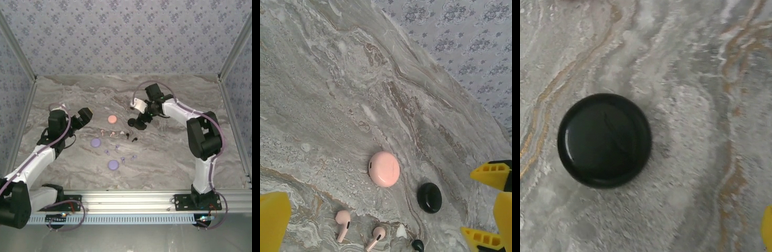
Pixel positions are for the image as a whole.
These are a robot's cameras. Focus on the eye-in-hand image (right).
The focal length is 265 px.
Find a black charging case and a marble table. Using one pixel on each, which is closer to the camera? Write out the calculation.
Black charging case: at (605, 140), depth ≈ 13.2 cm
Marble table: at (735, 59), depth ≈ 15.8 cm
Depths: 13.2 < 15.8
Answer: black charging case
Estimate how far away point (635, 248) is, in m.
0.144
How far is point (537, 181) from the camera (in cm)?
14.5
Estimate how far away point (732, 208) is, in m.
0.149
